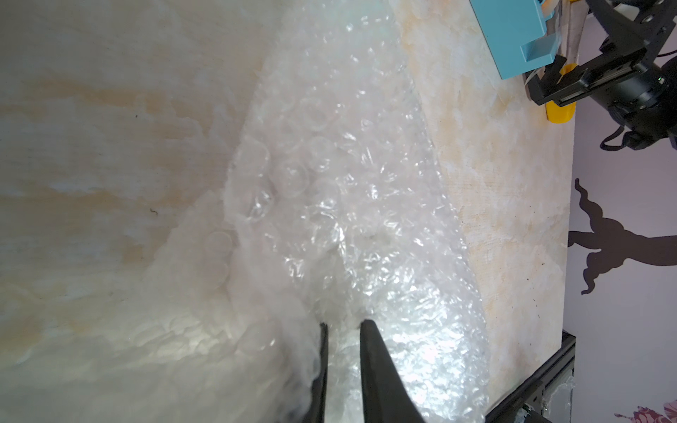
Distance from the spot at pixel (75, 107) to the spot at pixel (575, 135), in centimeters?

83.9 centimeters.

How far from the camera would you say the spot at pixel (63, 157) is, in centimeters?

11.1 centimeters.

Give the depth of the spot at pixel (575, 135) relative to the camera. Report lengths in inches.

22.3 inches.

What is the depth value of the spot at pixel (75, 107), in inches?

4.4 inches.

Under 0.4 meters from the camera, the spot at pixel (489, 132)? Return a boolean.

True

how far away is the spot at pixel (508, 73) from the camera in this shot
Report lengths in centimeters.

32.1 centimeters.

